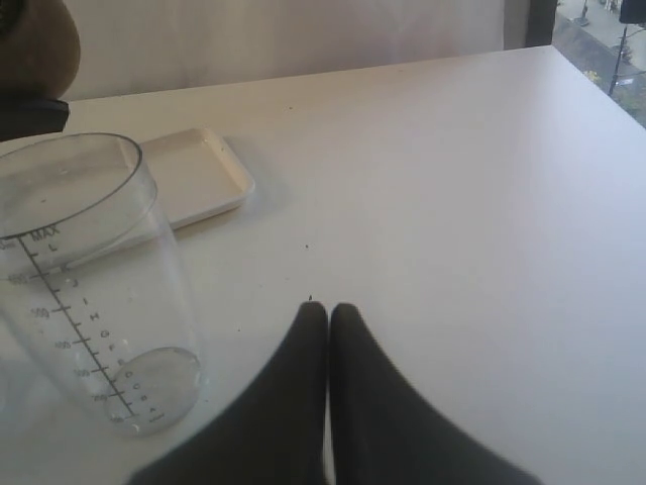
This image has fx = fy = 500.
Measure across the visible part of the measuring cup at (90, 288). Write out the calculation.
Real span ≈ 16.4 cm
Edge pixels: (52, 140), (128, 433)
Span in the image = √((128 - 52)² + (433 - 140)²) = 303 px
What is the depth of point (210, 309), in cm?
36.5
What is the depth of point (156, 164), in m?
0.55
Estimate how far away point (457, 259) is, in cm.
37.7
